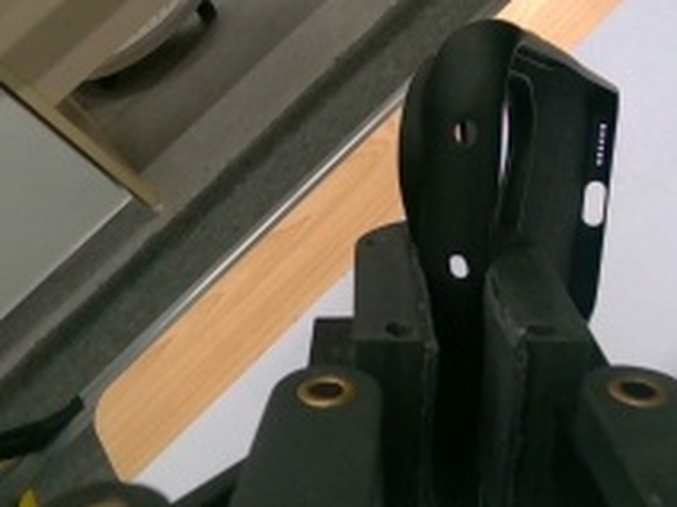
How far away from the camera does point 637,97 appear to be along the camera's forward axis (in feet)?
1.371

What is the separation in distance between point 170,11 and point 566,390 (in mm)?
1872

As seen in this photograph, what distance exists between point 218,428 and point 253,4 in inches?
62.40

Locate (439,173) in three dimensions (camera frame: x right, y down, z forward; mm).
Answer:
(13, -11, 91)

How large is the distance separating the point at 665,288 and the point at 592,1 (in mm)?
254

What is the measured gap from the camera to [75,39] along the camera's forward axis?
4.275 ft

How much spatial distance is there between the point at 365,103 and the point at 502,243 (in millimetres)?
1390

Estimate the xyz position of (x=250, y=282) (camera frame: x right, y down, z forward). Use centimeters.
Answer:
(-6.3, 2.1, 50.4)

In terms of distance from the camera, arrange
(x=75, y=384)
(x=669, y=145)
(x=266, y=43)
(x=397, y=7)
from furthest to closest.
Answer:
(x=266, y=43)
(x=397, y=7)
(x=75, y=384)
(x=669, y=145)

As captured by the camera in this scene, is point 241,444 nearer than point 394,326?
No

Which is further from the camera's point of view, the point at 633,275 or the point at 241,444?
the point at 241,444

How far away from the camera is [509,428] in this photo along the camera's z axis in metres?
0.079

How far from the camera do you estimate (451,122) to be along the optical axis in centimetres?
9.0

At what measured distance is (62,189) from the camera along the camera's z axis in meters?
1.412

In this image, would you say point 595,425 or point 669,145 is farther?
point 669,145

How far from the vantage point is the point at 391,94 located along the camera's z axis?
143.9 centimetres

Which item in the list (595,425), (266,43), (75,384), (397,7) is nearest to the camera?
(595,425)

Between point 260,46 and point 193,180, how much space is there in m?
0.398

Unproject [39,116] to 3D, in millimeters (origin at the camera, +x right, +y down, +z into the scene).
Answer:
(-560, -259, 1323)

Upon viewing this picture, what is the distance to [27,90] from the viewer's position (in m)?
1.294

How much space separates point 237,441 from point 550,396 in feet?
1.203

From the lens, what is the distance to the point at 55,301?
1.519 metres

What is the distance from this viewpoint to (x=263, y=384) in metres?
0.432
